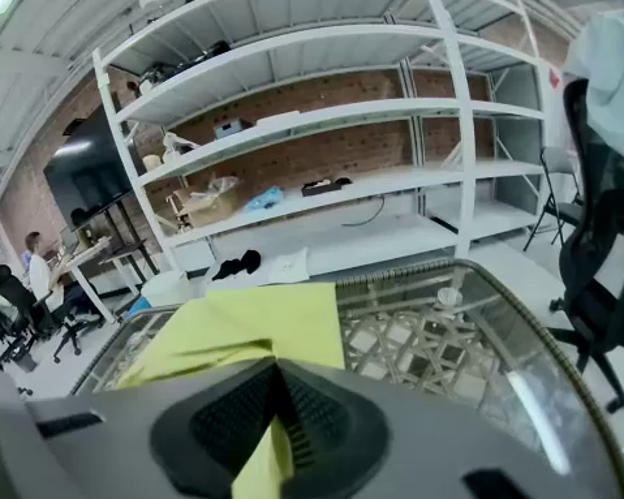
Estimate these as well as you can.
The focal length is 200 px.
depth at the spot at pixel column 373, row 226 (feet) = 5.3
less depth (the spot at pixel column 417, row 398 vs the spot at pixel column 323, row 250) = spot at pixel column 417, row 398
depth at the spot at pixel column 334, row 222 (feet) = 5.7
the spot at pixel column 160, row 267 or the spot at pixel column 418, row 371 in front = spot at pixel column 418, row 371
